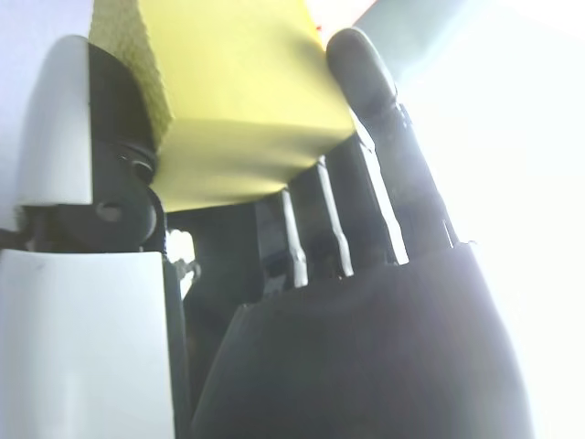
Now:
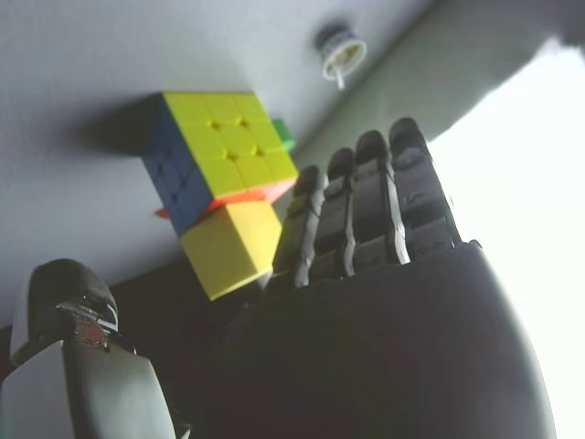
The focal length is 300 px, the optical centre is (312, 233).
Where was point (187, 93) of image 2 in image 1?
out of view
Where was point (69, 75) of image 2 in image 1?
out of view
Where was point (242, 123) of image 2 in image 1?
out of view
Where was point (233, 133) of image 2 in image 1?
out of view
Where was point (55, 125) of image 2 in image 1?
out of view
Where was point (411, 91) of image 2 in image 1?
out of view
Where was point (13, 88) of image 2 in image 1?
out of view
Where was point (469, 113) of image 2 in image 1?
out of view
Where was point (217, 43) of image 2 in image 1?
out of view
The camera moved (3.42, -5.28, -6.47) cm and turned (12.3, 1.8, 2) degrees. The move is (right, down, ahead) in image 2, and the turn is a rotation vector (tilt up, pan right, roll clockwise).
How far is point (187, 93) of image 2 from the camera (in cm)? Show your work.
In image 1: out of view, so can't triangulate
Depth ~ 23.5 cm
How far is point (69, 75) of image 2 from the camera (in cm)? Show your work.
In image 1: out of view, so can't triangulate
Depth ~ 17.5 cm
